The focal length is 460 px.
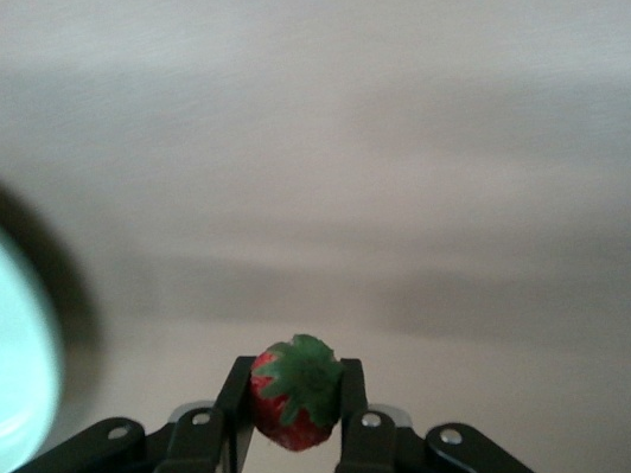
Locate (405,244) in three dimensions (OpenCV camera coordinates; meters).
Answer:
(0.042, 0.004, 0.215)

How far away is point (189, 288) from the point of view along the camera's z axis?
0.780 feet

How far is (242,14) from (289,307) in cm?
13.7

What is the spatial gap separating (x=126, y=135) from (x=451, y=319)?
0.179 metres

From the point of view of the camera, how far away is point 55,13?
203 millimetres

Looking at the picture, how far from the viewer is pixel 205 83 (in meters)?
0.204

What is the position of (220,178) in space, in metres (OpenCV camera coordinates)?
(-0.045, -0.027, 0.217)

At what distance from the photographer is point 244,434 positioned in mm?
139

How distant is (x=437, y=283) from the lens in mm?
219

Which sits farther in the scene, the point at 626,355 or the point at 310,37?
the point at 626,355

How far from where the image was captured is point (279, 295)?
23.2cm

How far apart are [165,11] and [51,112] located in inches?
2.92

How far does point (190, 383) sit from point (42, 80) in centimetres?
17.0

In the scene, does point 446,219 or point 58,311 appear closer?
point 446,219

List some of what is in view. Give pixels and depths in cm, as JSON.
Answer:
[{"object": "strawberry", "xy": [295, 407], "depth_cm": 13.1}]

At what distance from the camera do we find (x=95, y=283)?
243 millimetres

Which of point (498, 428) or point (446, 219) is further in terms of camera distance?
point (498, 428)

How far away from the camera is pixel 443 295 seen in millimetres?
221
